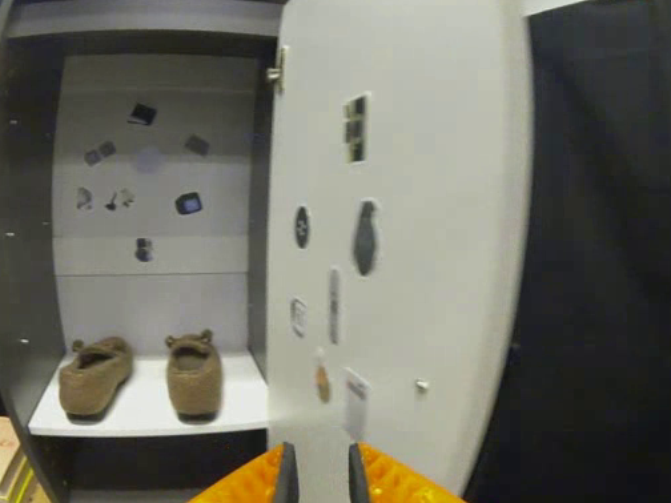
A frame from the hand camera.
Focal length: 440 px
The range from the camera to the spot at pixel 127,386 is 58.1 centimetres.
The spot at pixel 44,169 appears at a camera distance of 57.0 centimetres.
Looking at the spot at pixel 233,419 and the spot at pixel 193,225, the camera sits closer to the spot at pixel 233,419.
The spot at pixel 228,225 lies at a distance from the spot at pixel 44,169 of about 33.5 centimetres.
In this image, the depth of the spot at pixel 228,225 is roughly 73.7 centimetres.
